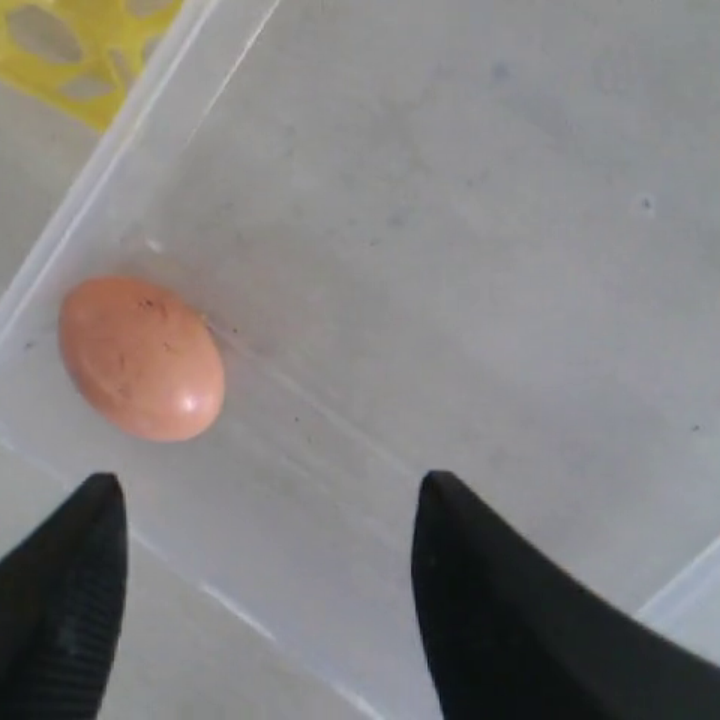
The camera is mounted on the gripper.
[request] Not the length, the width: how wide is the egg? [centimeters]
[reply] About 5.8 cm
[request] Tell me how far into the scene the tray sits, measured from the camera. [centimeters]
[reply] About 23.8 cm
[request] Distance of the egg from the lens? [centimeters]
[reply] About 20.8 cm
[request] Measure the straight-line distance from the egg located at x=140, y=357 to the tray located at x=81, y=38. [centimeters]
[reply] About 10.8 cm
